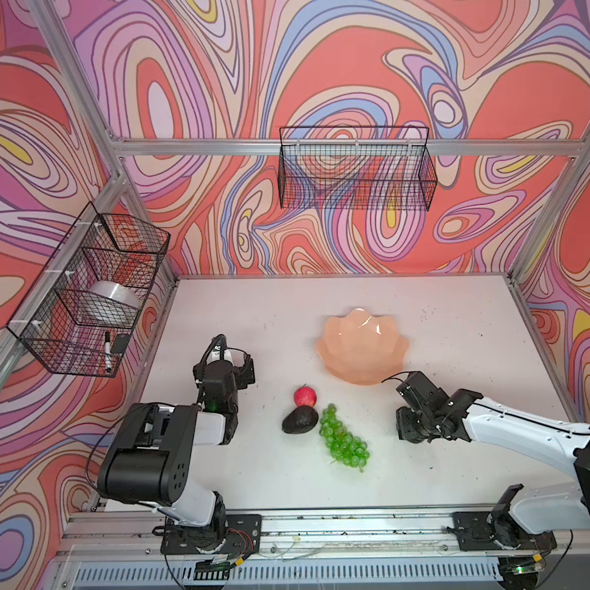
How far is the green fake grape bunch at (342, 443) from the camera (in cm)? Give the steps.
True size ~ 14.3 cm
Edges: (320, 421), (363, 465)
Size in the image = sqrt((363 - 320)**2 + (465 - 421)**2) = 62 px
Focal length ~ 360 px
Depth = focal length * true size / size in the image = 360 * 14.3 / 62 = 83.0 cm
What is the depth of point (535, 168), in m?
1.00
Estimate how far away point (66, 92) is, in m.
0.78
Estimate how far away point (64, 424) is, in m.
0.77
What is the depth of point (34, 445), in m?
0.69
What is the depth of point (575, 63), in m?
0.81
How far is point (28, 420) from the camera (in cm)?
67.5
